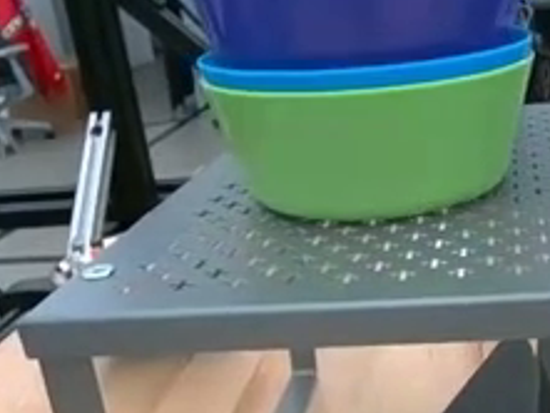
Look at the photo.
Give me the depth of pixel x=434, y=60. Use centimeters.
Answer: I'd estimate 24.7 centimeters.
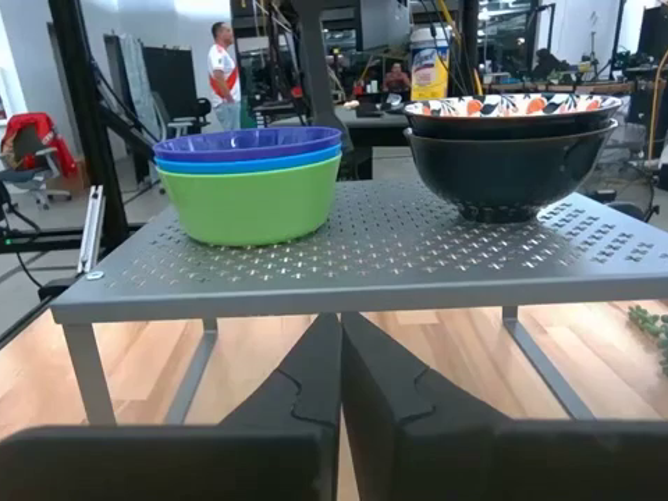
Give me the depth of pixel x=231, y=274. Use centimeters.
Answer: I'd estimate 22.7 centimeters.
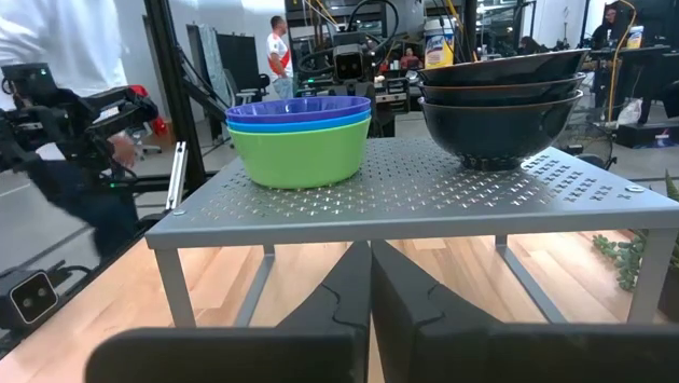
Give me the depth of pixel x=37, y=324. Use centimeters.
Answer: I'd estimate 37.4 centimeters.
